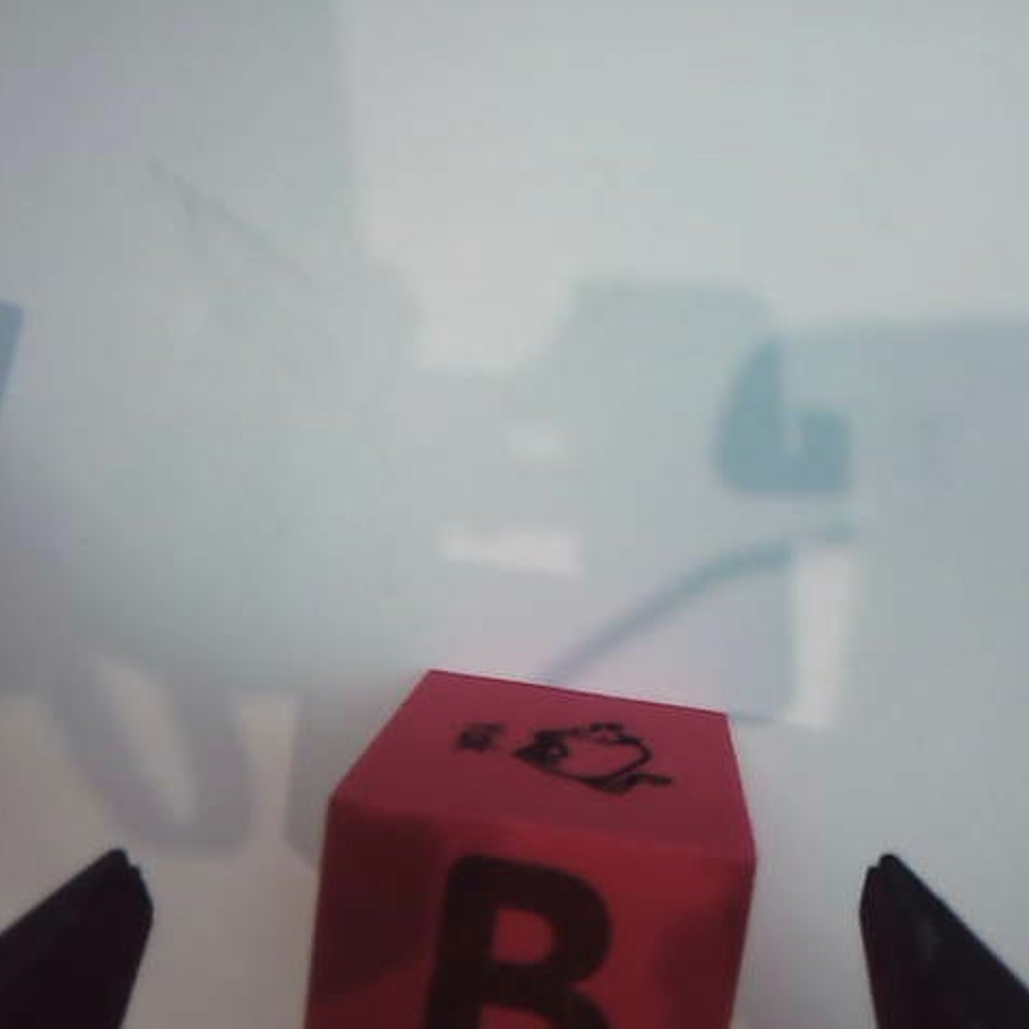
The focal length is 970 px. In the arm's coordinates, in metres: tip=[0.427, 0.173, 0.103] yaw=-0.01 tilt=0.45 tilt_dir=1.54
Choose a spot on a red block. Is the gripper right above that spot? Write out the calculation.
Red block: pixel (532, 860)
Spot straight below the gripper: (516, 842)
Gap right in the picture ≈ 0.001 m
Gap up in the picture ≈ -0.002 m
Picture right, in the arm's axes = (cos(yaw), sin(yaw)) = (cos(-0.01), sin(-0.01)) = (1.000, -0.010)
Picture up, in the arm's axes = (-sin(yaw), cos(yaw)) = (0.010, 1.000)
Move = gap right * picture right + gap up * picture up = 0.001 * (1.000, -0.010) + (-0.002) * (0.010, 1.000) = (0.001, -0.002) m
Target = tip + move = (0.427, 0.173) + (0.001, -0.002) = (0.428, 0.171) m
Length of the move = sqrt(0.001^2 + (-0.002)^2) = 0.002 m
Lined up (within 0.02 m)? 0.002 < 0.02, so yes
